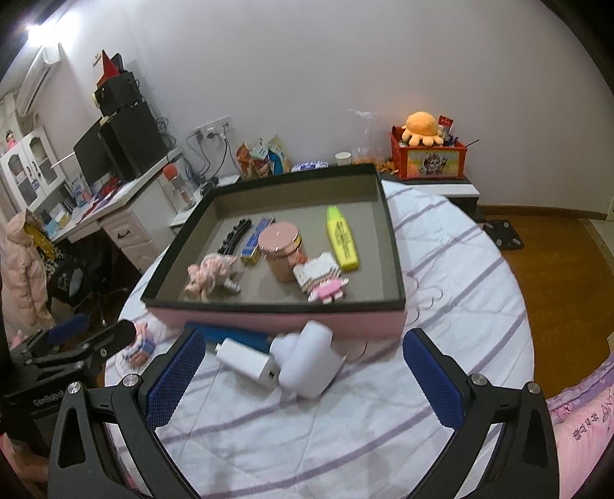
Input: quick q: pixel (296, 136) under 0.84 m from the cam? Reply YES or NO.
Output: NO
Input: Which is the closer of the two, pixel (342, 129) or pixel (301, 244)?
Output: pixel (301, 244)
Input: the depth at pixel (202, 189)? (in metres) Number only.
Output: 1.131
